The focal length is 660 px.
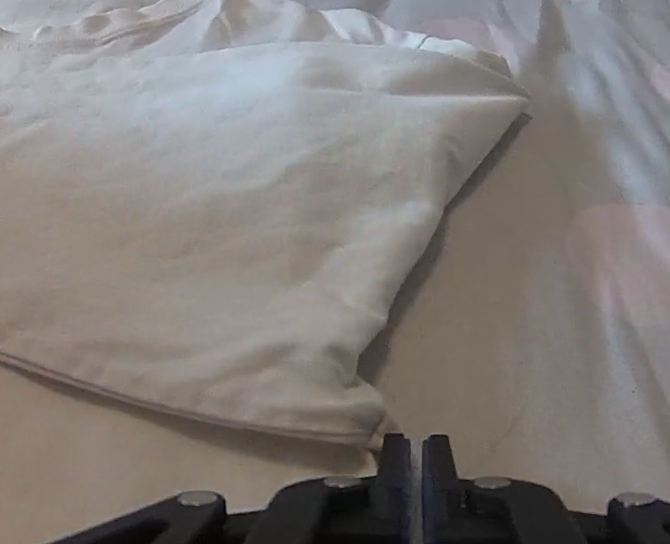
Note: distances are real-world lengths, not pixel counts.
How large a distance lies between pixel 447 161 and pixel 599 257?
0.200 feet

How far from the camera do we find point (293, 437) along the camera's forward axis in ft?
0.493

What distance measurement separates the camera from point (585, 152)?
0.249m

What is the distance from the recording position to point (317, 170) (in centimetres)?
21.6

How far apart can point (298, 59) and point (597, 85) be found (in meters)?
0.147

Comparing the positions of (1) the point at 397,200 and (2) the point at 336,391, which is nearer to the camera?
(2) the point at 336,391

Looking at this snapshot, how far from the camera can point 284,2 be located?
322 mm

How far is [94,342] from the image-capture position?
0.160 metres

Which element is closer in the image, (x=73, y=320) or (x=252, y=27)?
(x=73, y=320)

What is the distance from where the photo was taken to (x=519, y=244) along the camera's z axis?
0.210m

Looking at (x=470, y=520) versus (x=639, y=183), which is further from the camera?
(x=639, y=183)

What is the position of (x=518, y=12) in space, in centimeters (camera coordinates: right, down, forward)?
(10.6, -15.5, 36.0)

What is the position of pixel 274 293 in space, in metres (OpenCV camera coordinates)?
(-0.016, 0.006, 0.175)

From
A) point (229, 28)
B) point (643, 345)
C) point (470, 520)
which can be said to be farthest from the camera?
point (229, 28)

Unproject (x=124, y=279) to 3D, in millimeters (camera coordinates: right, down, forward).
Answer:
(-58, 2, 176)

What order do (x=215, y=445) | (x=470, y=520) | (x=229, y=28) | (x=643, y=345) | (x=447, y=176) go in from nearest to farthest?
(x=470, y=520)
(x=215, y=445)
(x=643, y=345)
(x=447, y=176)
(x=229, y=28)

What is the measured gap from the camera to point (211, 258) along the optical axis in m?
0.183

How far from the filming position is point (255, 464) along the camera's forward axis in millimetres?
146

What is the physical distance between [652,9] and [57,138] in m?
0.407

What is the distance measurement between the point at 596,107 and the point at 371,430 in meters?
0.204

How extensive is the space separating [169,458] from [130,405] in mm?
19

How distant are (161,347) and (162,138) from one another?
94 millimetres

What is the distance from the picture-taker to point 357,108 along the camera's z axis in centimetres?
24.2
